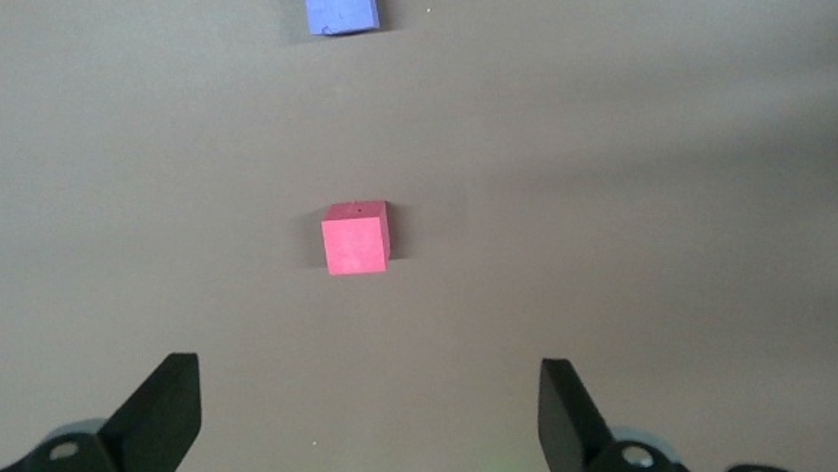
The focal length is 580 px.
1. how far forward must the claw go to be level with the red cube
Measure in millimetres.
419
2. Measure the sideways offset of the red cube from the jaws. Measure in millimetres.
left: 43
